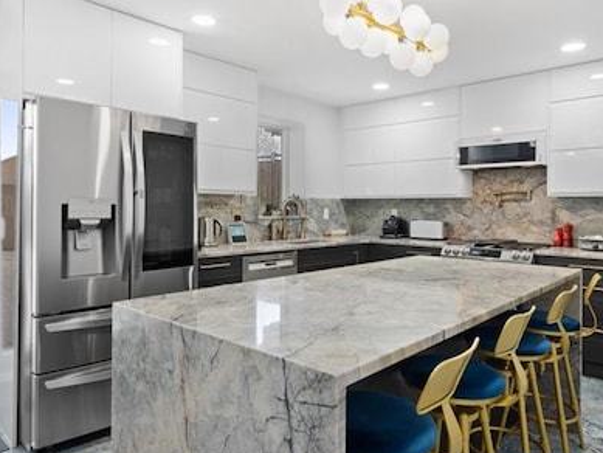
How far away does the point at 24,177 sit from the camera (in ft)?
8.71

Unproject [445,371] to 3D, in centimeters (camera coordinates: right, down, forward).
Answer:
(37, 37, 128)

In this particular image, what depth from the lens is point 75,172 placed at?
2.74m

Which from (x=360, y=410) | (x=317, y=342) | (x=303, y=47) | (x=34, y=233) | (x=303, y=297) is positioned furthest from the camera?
(x=303, y=47)

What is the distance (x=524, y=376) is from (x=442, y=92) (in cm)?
355

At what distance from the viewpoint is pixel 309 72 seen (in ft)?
14.4

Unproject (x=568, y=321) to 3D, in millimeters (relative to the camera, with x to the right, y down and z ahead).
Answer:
(1354, 484, 2539)

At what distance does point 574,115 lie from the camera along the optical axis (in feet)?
13.2

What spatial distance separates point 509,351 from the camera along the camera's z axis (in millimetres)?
1819

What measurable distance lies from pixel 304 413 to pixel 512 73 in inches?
162

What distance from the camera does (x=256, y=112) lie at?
440 cm

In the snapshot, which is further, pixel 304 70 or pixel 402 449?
pixel 304 70

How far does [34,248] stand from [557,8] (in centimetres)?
326

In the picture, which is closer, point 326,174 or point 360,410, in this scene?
point 360,410

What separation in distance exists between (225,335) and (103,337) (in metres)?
1.83

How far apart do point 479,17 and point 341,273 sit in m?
1.92

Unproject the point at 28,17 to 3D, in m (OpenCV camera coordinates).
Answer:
(-1.43, -1.09, 2.67)

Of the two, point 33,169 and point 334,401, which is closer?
point 334,401

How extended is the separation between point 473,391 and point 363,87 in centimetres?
372

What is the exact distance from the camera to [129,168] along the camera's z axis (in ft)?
9.55

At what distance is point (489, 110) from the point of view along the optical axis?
455 centimetres

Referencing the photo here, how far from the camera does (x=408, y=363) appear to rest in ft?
6.23

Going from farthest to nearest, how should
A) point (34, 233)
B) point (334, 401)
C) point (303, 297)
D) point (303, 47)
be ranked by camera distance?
point (303, 47) → point (34, 233) → point (303, 297) → point (334, 401)
